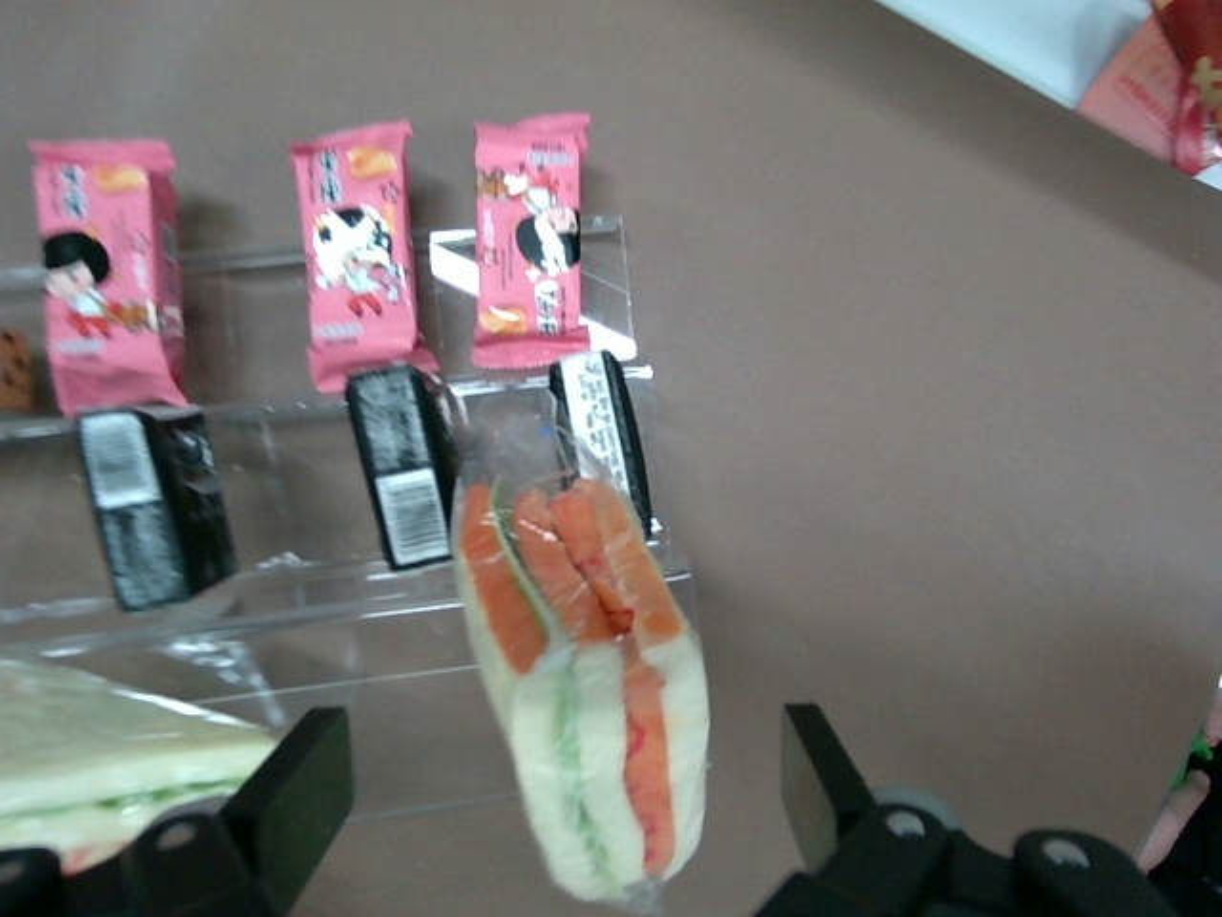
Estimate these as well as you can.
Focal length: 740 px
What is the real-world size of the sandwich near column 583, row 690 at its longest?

0.205 meters

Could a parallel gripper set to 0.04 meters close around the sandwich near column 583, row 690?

no

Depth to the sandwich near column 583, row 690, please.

0.162 meters

